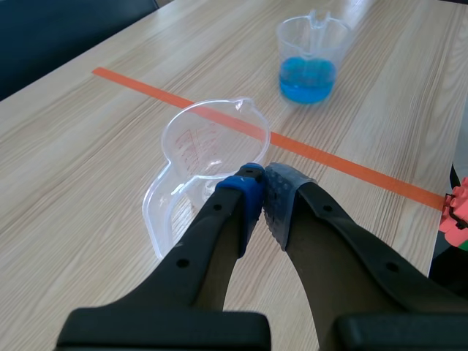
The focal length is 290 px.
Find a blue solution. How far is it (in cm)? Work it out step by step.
Position in the image: (306, 80)
Edges: (280, 78), (334, 82)
Size in the image = sqrt((334 - 280)^2 + (82 - 78)^2) = 54 px
Actual size: about 7.2 cm
Depth = focal length * actual size / size in the image = 290 * 7.2 / 54 = 38.7 cm
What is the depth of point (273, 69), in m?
0.463
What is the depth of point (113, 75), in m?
0.466
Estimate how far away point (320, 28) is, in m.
0.387
